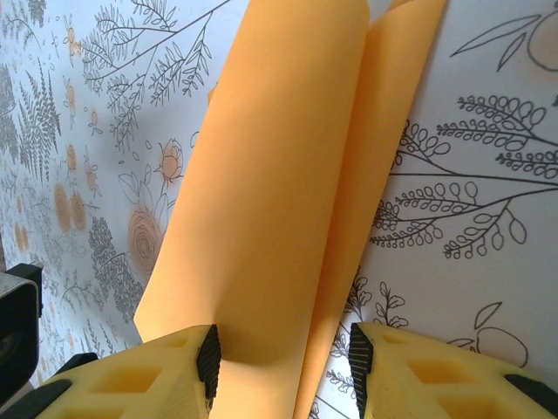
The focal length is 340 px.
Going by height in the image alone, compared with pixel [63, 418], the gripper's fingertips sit higher.
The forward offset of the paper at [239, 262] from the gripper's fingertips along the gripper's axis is 0.007m.
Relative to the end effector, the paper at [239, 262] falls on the left.
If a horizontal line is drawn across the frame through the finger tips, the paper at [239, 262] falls above it.
